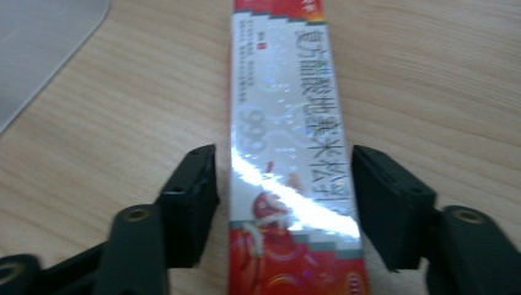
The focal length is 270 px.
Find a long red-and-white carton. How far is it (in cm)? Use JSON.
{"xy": [285, 111], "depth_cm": 8.5}
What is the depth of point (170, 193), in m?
0.065
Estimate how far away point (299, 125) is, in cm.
8.3
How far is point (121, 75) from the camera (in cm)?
13.3
